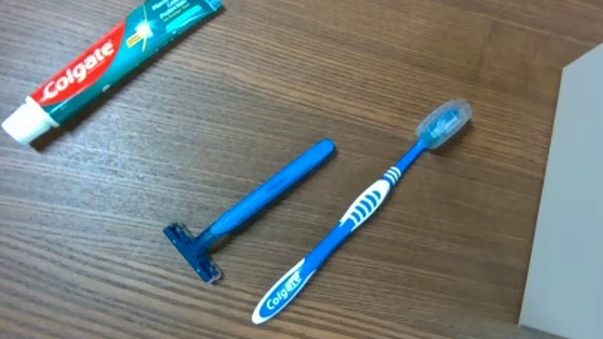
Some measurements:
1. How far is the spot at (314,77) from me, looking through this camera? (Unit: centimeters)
About 31.9 cm.
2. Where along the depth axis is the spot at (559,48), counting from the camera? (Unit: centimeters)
Approximately 33.1 cm.
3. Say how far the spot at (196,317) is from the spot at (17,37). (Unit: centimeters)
20.0 cm
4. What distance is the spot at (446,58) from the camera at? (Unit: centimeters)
About 32.6 cm from the camera.
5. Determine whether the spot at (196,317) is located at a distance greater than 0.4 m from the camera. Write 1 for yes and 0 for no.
0
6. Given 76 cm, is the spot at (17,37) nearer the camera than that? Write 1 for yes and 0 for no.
1
